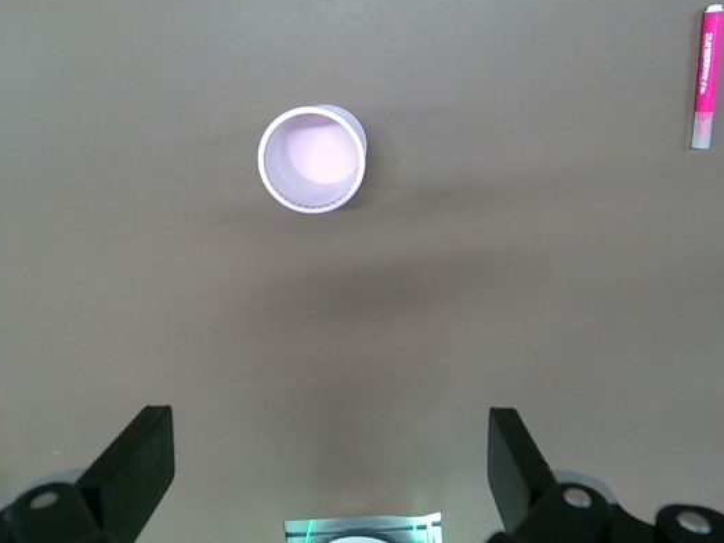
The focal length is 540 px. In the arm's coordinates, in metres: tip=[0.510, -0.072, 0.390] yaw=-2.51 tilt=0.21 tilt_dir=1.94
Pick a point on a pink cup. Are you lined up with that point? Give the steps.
Pink cup: at (314, 160)
Spot straight below the gripper: (376, 168)
Offset right in the image: about -0.062 m
Offset up in the image: about 0.009 m
Image right, in the arm's axes = (cos(yaw), sin(yaw)) = (cos(-2.51), sin(-2.51)) = (-0.807, -0.590)
Image up, in the arm's axes = (-sin(yaw), cos(yaw)) = (0.590, -0.807)
Move = offset right * image right + offset up * image up = -0.062 * (-0.807, -0.590) + 0.009 * (0.590, -0.807) = (0.055, 0.029) m
Target = tip + move = (0.510, -0.072) + (0.055, 0.029) = (0.565, -0.043) m
Distance to move = sqrt(0.055^2 + 0.029^2) = 0.062 m
Lined up (within 0.02 m)? 0.062 >= 0.02, so no
